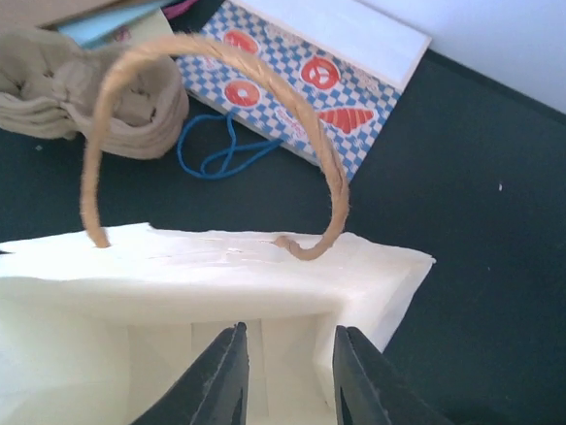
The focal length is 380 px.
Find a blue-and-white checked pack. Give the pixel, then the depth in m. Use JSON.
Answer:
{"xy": [281, 54], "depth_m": 0.509}

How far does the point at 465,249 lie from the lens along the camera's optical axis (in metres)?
0.45

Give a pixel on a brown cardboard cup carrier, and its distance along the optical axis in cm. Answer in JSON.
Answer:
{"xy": [61, 96], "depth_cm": 37.3}

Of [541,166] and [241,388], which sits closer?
[241,388]

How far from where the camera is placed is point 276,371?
36.4 centimetres

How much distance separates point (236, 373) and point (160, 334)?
313 millimetres

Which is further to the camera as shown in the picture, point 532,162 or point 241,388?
point 532,162

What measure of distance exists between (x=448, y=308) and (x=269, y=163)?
26.4 centimetres

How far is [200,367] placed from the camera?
7.2 centimetres

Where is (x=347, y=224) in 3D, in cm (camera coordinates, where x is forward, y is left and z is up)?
(44.7, -7.5, -1.4)

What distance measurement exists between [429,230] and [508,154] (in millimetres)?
165

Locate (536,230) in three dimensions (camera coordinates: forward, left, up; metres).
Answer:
(0.466, -0.313, -0.022)

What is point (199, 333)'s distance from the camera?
0.37m

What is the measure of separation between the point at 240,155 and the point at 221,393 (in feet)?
1.34

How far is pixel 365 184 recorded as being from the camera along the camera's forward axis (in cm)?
46.7

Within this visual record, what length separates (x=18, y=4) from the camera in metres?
0.46

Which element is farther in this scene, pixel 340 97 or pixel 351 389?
pixel 340 97

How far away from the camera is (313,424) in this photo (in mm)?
350

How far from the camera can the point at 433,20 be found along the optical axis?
1.749 feet
